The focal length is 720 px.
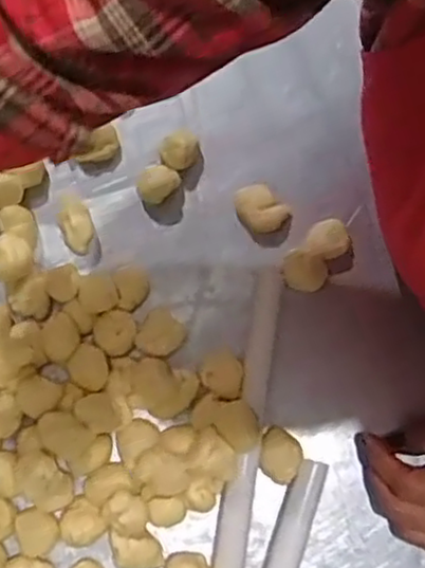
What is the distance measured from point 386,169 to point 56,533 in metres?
0.308

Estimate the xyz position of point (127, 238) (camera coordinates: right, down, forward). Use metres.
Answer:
(-0.061, -0.033, 0.510)

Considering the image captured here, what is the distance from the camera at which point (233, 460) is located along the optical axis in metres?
0.464

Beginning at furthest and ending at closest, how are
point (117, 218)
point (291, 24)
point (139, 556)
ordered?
point (117, 218) → point (139, 556) → point (291, 24)

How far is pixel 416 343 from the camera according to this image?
51.6cm

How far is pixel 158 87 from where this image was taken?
1.119ft

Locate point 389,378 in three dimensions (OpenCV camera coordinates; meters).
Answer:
(0.123, 0.065, 0.510)

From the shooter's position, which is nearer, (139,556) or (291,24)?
(291,24)

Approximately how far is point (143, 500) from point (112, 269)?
0.157 m

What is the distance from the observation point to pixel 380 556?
1.600 feet

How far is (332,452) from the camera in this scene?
19.37 inches

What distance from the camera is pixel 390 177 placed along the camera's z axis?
0.343 metres

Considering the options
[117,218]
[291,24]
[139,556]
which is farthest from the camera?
[117,218]

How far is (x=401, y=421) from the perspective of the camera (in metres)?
0.503

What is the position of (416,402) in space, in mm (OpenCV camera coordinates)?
(141, 82, 507)

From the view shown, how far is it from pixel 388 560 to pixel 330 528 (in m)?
0.043

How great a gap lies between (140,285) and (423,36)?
276mm

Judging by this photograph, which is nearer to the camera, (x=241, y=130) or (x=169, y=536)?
(x=169, y=536)

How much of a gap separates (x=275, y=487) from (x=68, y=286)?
0.634 ft

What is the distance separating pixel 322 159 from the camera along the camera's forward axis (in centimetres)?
53.0

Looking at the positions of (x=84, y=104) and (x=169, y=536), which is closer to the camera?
(x=84, y=104)

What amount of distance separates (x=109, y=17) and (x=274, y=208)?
248 millimetres

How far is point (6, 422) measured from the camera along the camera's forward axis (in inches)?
18.27
